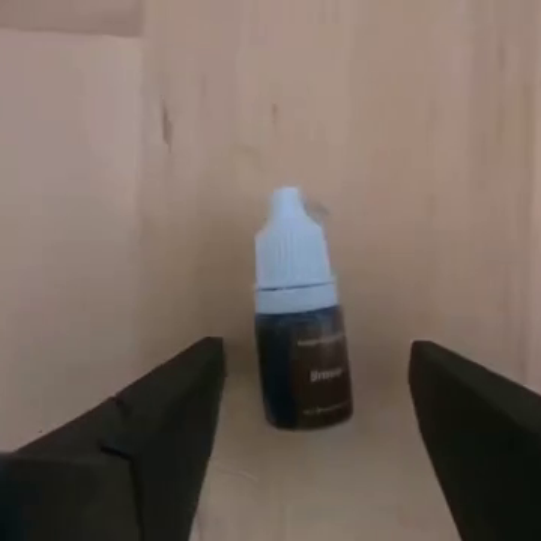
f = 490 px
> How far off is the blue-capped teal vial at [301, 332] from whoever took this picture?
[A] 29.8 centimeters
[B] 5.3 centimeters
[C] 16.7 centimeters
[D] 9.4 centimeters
D
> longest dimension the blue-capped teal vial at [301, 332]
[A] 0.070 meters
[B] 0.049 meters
B
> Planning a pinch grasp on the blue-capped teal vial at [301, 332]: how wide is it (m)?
0.016 meters
